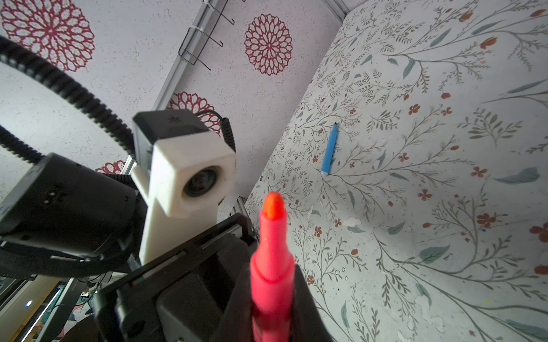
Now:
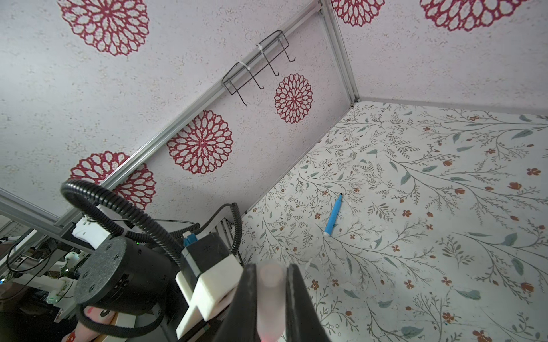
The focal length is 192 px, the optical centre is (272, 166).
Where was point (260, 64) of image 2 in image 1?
[212, 19]
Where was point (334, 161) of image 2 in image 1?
[327, 93]
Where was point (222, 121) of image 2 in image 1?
[199, 99]
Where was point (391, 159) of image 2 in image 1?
[389, 55]
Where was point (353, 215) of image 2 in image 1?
[351, 141]
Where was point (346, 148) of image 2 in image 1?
[338, 72]
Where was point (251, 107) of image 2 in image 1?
[224, 73]
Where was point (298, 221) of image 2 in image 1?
[298, 172]
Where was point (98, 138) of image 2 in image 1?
[94, 154]
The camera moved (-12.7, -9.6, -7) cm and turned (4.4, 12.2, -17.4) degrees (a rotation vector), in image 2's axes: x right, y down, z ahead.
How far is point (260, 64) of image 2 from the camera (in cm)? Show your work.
In image 1: (212, 19)
Lens distortion: small, but non-square pixels can throw off triangulation
Depth ≈ 61.9 cm
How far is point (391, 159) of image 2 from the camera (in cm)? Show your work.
In image 1: (389, 55)
Lens distortion: small, but non-square pixels can throw off triangulation
Depth ≈ 52.7 cm
